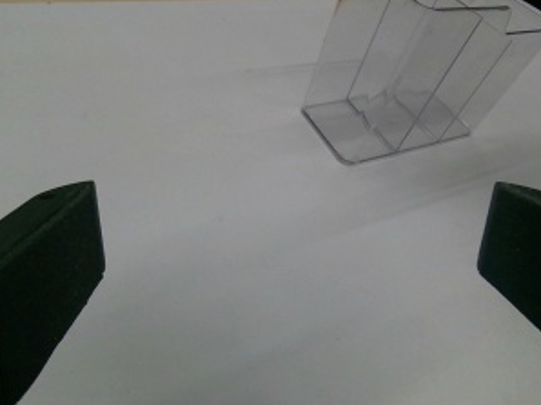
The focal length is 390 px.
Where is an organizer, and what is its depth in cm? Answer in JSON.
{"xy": [434, 40], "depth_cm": 19.0}
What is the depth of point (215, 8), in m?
0.344
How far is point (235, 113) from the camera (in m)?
0.257
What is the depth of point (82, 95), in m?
0.238
